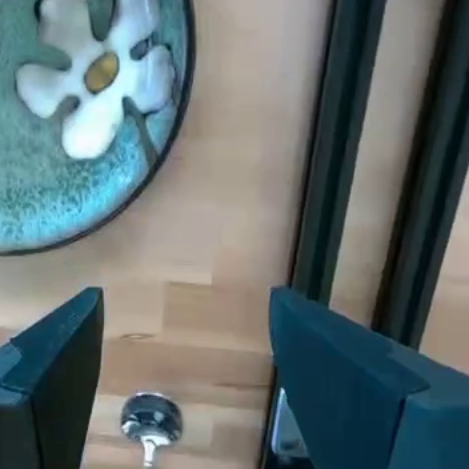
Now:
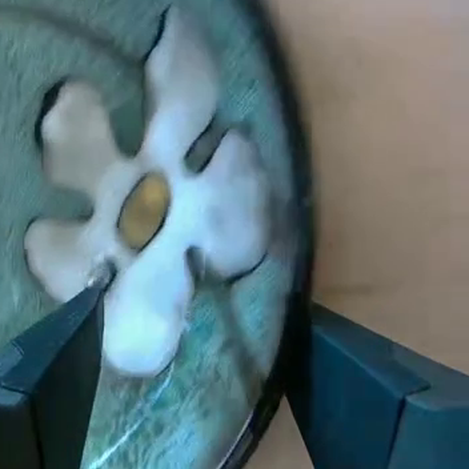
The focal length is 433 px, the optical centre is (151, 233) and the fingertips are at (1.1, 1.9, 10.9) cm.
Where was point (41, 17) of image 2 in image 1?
out of view
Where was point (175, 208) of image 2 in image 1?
[120, 75]
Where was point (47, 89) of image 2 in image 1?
out of view
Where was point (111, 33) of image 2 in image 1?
out of view
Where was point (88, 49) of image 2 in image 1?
out of view
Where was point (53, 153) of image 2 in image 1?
[49, 26]
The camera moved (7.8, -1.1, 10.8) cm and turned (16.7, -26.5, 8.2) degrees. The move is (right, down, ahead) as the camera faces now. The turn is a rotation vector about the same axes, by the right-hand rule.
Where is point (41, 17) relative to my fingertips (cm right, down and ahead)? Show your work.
In image 1: out of view, so can't triangulate
Depth ≈ 12.8 cm
Right of the camera = (x - centre x) * depth / focal length = (41 - 151) * 12.8 / 433 = -3.3 cm
Down from the camera = (y - centre y) * depth / focal length = (17 - 233) * 12.8 / 433 = -6.4 cm
Offset = (right, down, depth) - fingertips = (-3.3, -6.4, 12.8) - (1.1, 1.9, 10.9) = (-4.4, -8.3, 1.9) cm
Between the fingers? no
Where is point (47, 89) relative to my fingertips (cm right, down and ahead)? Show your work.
In image 1: out of view, so can't triangulate
Depth ≈ 13.1 cm
Right of the camera = (x - centre x) * depth / focal length = (47 - 151) * 13.1 / 433 = -3.1 cm
Down from the camera = (y - centre y) * depth / focal length = (89 - 233) * 13.1 / 433 = -4.4 cm
Offset = (right, down, depth) - fingertips = (-3.1, -4.4, 13.1) - (1.1, 1.9, 10.9) = (-4.2, -6.3, 2.2) cm
Between the fingers? no
